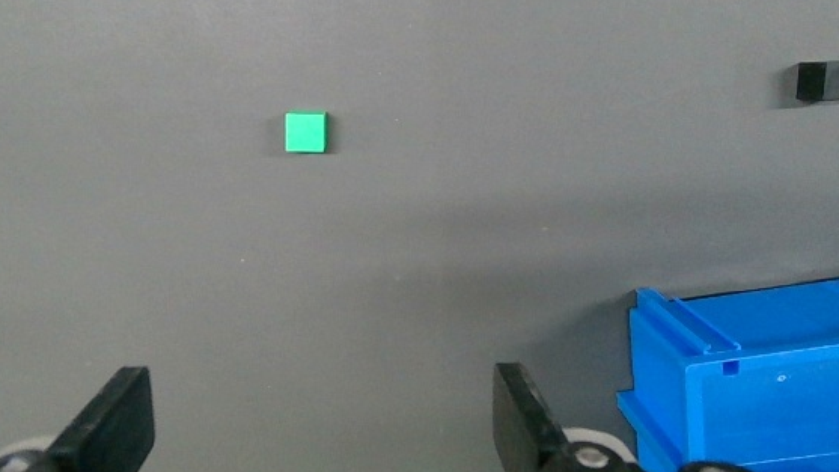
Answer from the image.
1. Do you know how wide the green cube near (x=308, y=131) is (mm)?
~43 millimetres
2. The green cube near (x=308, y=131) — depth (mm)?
~548 millimetres
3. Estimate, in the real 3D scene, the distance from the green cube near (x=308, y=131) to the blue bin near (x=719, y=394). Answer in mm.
~517 millimetres
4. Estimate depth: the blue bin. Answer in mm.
~619 millimetres
